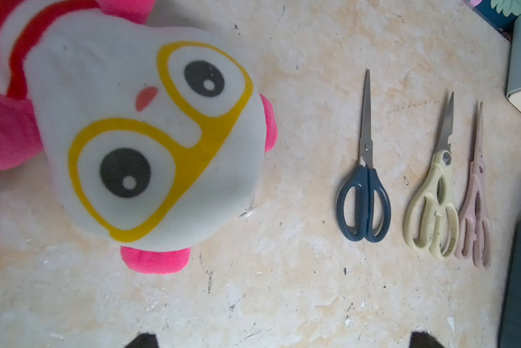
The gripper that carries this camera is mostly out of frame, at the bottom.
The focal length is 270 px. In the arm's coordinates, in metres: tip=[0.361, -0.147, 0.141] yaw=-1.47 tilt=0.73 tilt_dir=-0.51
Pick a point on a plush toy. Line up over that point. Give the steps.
Plush toy: at (145, 112)
Spot straight below the gripper: (214, 283)
Offset right in the image ≈ -0.050 m
Offset up in the image ≈ 0.086 m
Image right, in the arm's axes = (cos(yaw), sin(yaw)) = (cos(-1.47), sin(-1.47)) = (0.101, -0.995)
Image up, in the arm's axes = (-sin(yaw), cos(yaw)) = (0.995, 0.101)
Move = offset right × image right + offset up × image up = -0.050 × (0.101, -0.995) + 0.086 × (0.995, 0.101) = (0.081, 0.058) m
New position = tip + move = (0.361, -0.147) + (0.081, 0.058) = (0.442, -0.089) m
Length of the move = √(0.081² + 0.058²) = 0.100 m
Lined up to begin with (within 0.02 m)? 0.100 ≥ 0.02, so no
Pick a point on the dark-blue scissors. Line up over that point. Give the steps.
Dark-blue scissors: at (363, 180)
Spot straight below the gripper: (214, 283)
Offset right in the image ≈ 0.141 m
Offset up in the image ≈ 0.081 m
Image right, in the arm's axes = (cos(yaw), sin(yaw)) = (cos(-1.47), sin(-1.47)) = (0.101, -0.995)
Image up, in the arm's axes = (-sin(yaw), cos(yaw)) = (0.995, 0.101)
Move = offset right × image right + offset up × image up = 0.141 × (0.101, -0.995) + 0.081 × (0.995, 0.101) = (0.095, -0.132) m
New position = tip + move = (0.361, -0.147) + (0.095, -0.132) = (0.456, -0.279) m
Length of the move = √(0.095² + (-0.132)²) = 0.163 m
Lined up to begin with (within 0.02 m)? 0.163 ≥ 0.02, so no
